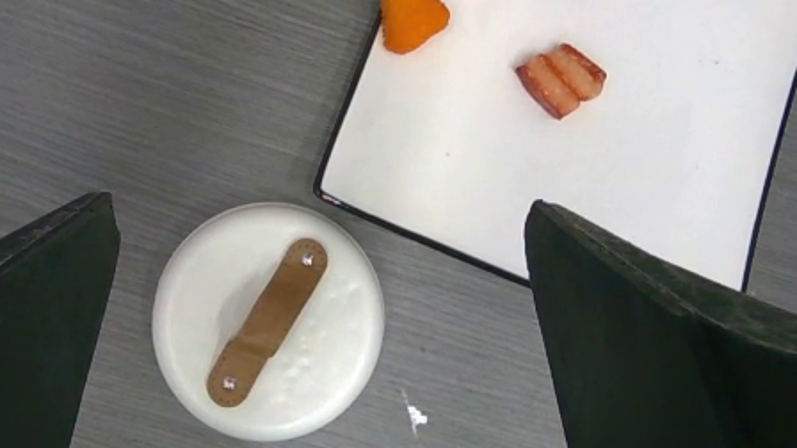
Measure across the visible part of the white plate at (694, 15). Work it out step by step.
Actual size ≈ 17.8 cm
Edge pixels: (447, 30), (772, 160)
Apparent size = √((772 − 447)² + (160 − 30)²) = 350 px
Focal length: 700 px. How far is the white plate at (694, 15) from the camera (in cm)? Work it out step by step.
Depth = focal length × actual size ÷ apparent size = 700 × 17.8 ÷ 350 = 35.6 cm
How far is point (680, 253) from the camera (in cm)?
33.8
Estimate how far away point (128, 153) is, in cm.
34.4
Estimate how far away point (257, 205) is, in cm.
32.7
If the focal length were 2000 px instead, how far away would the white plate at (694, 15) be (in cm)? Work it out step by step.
Depth = focal length × actual size ÷ apparent size = 2000 × 17.8 ÷ 350 = 101.7 cm
